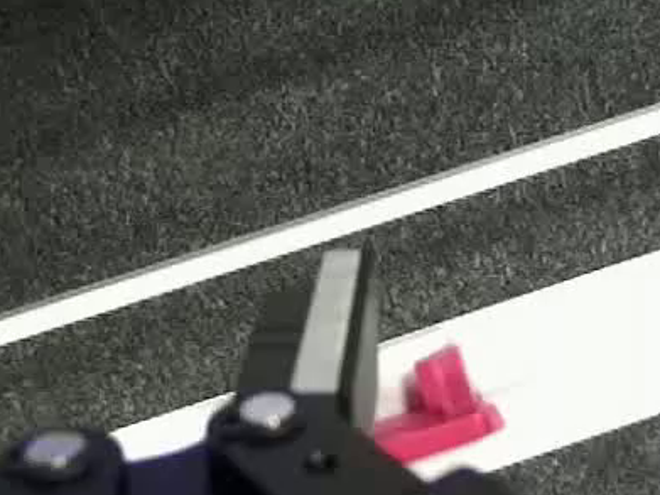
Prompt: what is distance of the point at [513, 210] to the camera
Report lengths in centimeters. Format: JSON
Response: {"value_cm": 156.5}

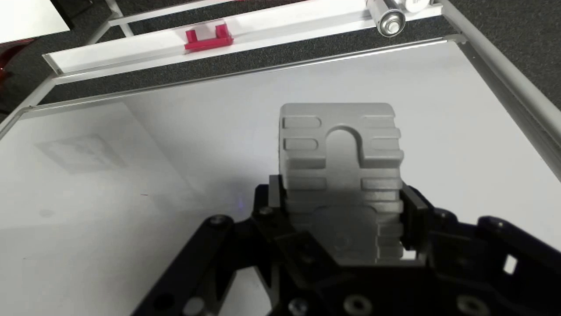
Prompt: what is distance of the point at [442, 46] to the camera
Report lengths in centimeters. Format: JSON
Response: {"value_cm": 71.0}

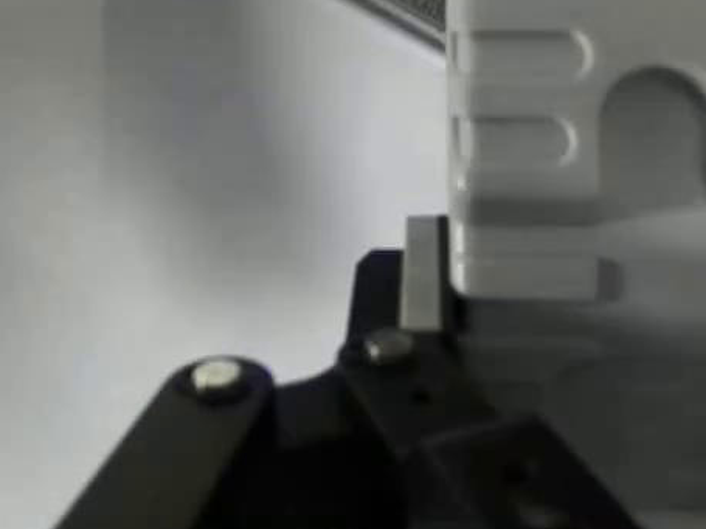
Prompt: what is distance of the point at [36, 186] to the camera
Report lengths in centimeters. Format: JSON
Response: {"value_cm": 44.6}

